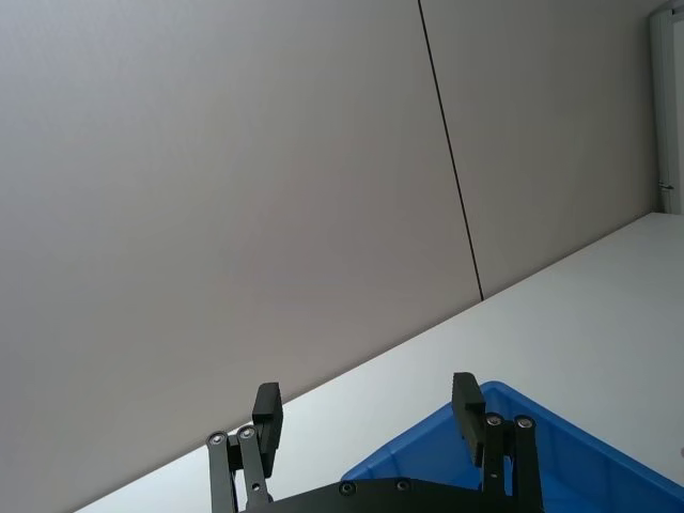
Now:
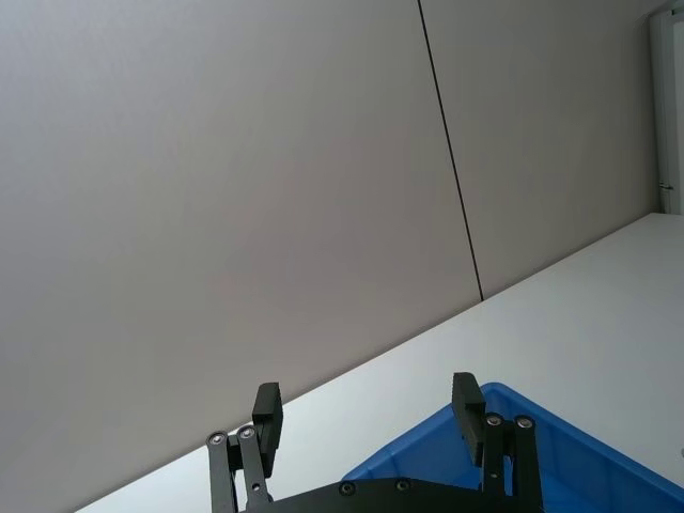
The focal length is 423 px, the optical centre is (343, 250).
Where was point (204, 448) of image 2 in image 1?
[204, 448]
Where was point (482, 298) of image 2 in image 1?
[482, 298]
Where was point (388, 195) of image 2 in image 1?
[388, 194]
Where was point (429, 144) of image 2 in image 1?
[428, 144]
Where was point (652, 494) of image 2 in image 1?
[652, 493]
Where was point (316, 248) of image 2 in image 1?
[316, 247]
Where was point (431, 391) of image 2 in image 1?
[431, 390]
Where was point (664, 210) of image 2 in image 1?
[664, 209]
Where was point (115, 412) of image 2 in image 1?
[115, 411]
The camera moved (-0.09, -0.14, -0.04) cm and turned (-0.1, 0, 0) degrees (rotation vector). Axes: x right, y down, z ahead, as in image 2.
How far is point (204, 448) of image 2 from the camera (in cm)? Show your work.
Same point in image 1: (204, 448)
Lens distortion: small
With the camera's turn undone = (204, 448) rotated by (0.1, 0, 0) degrees = (204, 447)
Shift in y = 447 - 448 = -1 px, too small to triangulate
Estimated depth ≈ 52.8 cm
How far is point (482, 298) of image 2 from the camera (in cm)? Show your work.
Same point in image 1: (482, 298)
Lens distortion: small
With the camera's turn undone = (482, 298) rotated by (0.1, 0, 0) degrees = (482, 297)
Shift in y = 297 - 298 = -1 px, too small to triangulate
Estimated depth ≈ 69.1 cm
